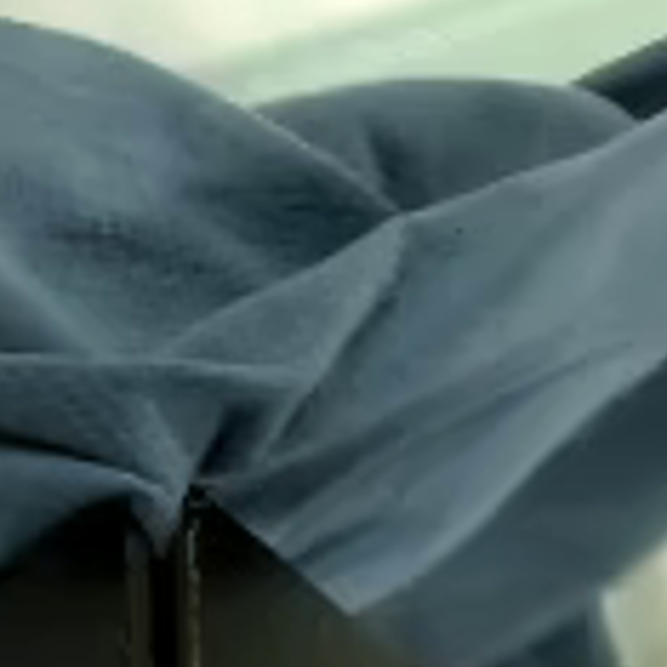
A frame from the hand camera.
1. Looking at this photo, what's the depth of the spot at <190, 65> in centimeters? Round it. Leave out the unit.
53
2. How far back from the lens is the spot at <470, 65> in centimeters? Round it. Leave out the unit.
64
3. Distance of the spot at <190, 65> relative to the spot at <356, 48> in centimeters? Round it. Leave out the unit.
9
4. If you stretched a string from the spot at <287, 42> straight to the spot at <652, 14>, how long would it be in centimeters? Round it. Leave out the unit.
27
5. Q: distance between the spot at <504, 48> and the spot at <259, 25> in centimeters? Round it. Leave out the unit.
15
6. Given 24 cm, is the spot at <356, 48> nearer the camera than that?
No
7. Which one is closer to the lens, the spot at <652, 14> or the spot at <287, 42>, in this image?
spot at <287, 42>
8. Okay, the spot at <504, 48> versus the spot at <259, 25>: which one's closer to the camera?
spot at <259, 25>
